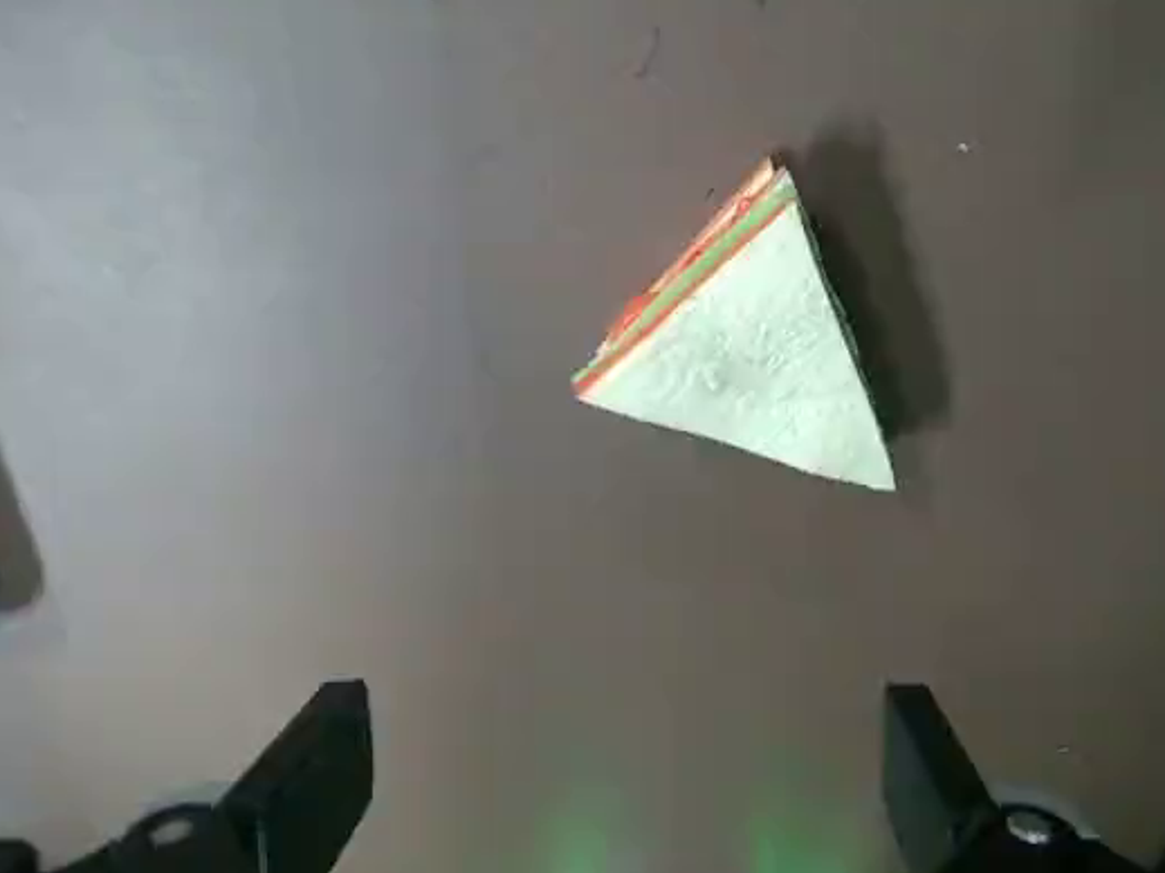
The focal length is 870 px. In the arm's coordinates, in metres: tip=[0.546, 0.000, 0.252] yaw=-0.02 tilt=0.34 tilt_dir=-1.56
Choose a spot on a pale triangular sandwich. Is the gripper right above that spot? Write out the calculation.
Pale triangular sandwich: pixel (730, 353)
Going straight down, the gripper lands at: (654, 287)
Gap right in the picture ≈ 0.030 m
Gap up in the picture ≈ -0.021 m
Picture right, in the arm's axes = (cos(yaw), sin(yaw)) = (cos(-0.02), sin(-0.02)) = (1.000, -0.020)
Picture up, in the arm's axes = (-sin(yaw), cos(yaw)) = (0.020, 1.000)
Move = gap right × picture right + gap up × picture up = 0.030 × (1.000, -0.020) + (-0.021) × (0.020, 1.000) = (0.030, -0.022) m
Goal = tip + move = (0.546, 0.000) + (0.030, -0.022) = (0.576, -0.022) m
Distance to move = √(0.030² + (-0.022)²) = 0.037 m
Lined up (within 0.02 m)? 0.037 ≥ 0.02, so no
